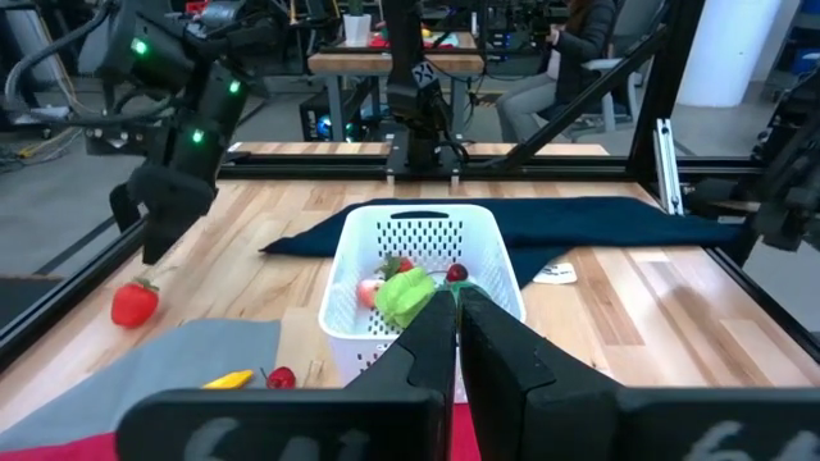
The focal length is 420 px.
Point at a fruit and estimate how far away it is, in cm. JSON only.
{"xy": [135, 302], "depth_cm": 39.6}
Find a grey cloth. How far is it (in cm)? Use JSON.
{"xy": [212, 347], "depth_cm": 37.2}
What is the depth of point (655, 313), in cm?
42.0
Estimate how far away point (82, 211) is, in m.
2.359
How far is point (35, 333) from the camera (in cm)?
38.6
